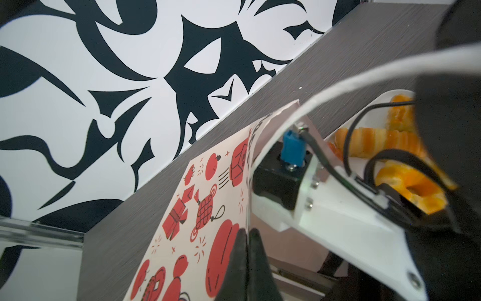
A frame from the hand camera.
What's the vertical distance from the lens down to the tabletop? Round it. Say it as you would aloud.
thirty-two centimetres
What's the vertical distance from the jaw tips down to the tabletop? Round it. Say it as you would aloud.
twenty-two centimetres
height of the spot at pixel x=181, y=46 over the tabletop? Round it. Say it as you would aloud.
twenty centimetres
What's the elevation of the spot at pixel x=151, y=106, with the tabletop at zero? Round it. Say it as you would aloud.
fourteen centimetres
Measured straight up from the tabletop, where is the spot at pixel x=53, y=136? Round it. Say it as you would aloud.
twenty-one centimetres
